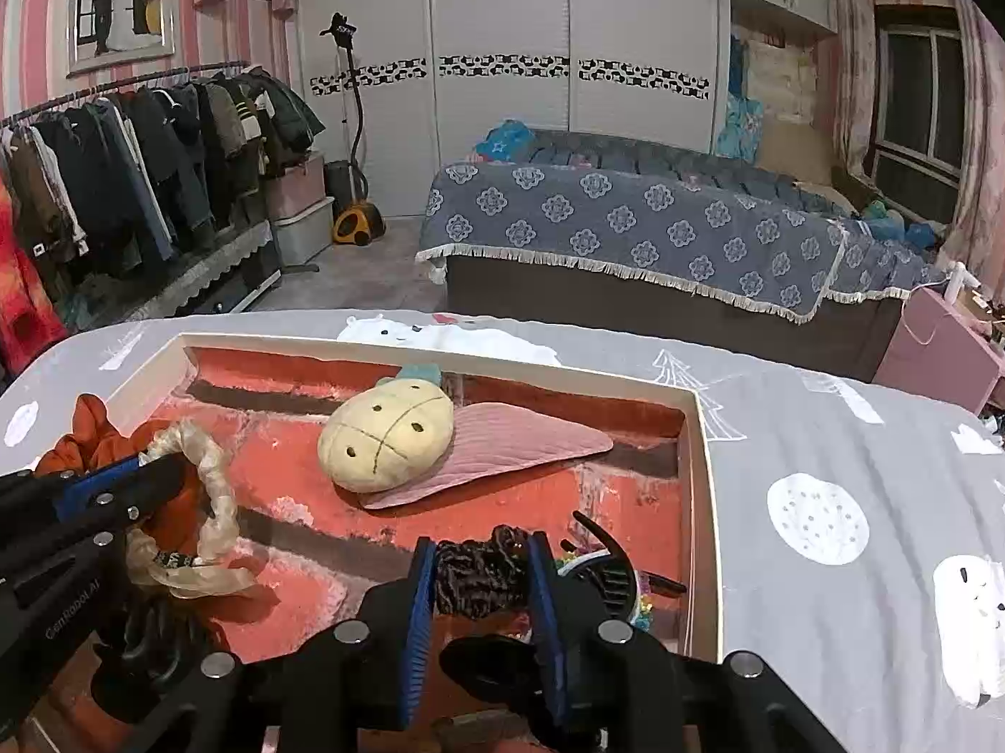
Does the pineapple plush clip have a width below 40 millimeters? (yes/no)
No

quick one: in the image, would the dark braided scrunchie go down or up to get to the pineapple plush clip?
Up

